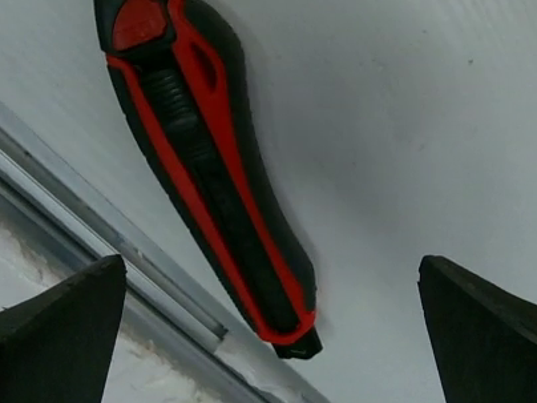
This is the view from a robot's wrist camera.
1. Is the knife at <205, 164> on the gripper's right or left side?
left
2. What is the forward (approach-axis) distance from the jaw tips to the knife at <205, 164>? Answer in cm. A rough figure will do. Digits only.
3
